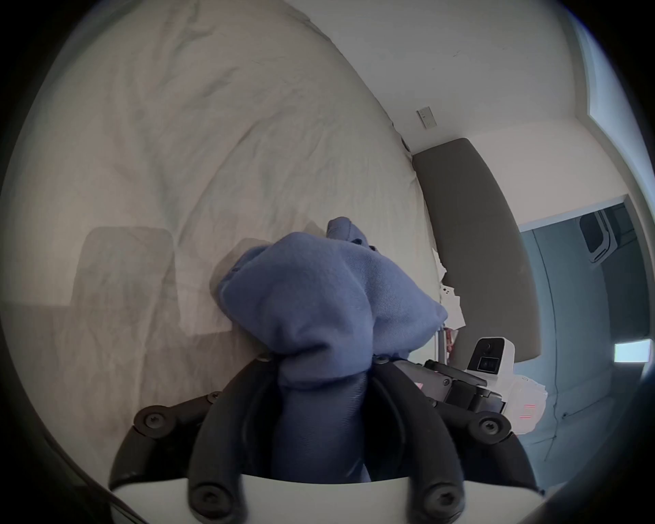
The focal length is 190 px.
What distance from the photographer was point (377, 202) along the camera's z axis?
0.975 ft

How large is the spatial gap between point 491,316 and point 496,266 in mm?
242

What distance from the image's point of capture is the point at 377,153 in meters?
0.390

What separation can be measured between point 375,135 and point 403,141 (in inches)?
40.01

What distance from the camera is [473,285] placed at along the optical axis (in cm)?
77.0

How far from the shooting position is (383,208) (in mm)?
312

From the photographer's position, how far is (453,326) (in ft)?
2.463

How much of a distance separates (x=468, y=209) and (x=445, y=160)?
1.502 feet

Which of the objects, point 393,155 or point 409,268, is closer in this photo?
point 409,268

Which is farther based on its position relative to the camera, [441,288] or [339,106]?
[441,288]

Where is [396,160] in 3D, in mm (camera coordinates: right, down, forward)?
(236, -356, 588)

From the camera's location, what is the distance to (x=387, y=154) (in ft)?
1.600

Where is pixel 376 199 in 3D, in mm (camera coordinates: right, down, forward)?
(79, -104, 297)

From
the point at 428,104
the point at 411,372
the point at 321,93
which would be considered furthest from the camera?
the point at 428,104

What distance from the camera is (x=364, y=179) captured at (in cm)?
27.1

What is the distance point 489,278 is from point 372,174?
0.843 m

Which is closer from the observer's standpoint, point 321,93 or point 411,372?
point 411,372

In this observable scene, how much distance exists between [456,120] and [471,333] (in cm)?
140.9

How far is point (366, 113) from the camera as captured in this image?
0.449m

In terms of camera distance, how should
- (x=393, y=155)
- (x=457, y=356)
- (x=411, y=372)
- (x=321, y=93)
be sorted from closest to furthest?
(x=411, y=372), (x=321, y=93), (x=393, y=155), (x=457, y=356)

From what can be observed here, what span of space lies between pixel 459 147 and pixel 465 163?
0.621 ft

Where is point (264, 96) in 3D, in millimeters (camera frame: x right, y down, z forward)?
(-60, -157, 133)

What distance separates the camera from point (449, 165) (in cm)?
105.3
